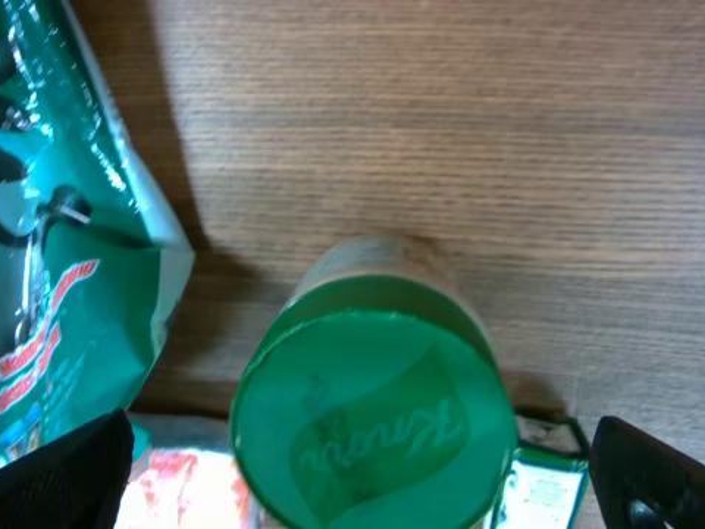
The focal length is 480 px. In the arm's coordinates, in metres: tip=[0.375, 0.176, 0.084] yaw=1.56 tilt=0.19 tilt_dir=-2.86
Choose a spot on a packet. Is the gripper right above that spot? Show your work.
Packet: at (44, 254)
Going straight down, the gripper lands at: (364, 404)
Error right in the picture ≈ -0.119 m
Error up in the picture ≈ 0.018 m
Picture right, in the arm's axes = (cos(yaw), sin(yaw)) = (cos(1.56), sin(1.56)) = (0.011, 1.000)
Picture up, in the arm's axes = (-sin(yaw), cos(yaw)) = (-1.000, 0.011)
Move = error right × picture right + error up × picture up = -0.119 × (0.011, 1.000) + 0.018 × (-1.000, 0.011) = (-0.019, -0.119) m
New position = tip + move = (0.375, 0.176) + (-0.019, -0.119) = (0.356, 0.057) m
Distance to move = √((-0.019)² + (-0.119)²) = 0.121 m
Lined up (within 0.02 m)? 0.121 ≥ 0.02, so no
